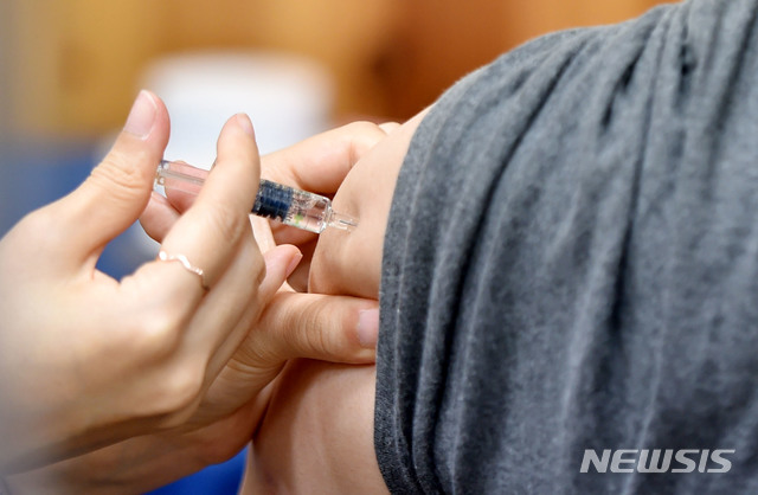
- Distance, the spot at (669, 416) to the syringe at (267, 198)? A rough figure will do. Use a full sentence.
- From the spot at (669, 416) to the syringe at (267, 198) it is 6 inches.
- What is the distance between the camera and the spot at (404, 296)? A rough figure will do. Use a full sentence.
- The spot at (404, 296) appears at a camera distance of 13 inches.
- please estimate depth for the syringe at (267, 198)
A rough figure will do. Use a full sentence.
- The syringe at (267, 198) lies at roughly 15 inches from the camera.
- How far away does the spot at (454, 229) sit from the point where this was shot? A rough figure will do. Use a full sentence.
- As far as I can tell, the spot at (454, 229) is 12 inches from the camera.
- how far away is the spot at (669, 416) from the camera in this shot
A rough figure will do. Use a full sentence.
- In camera coordinates, the spot at (669, 416) has a depth of 11 inches.
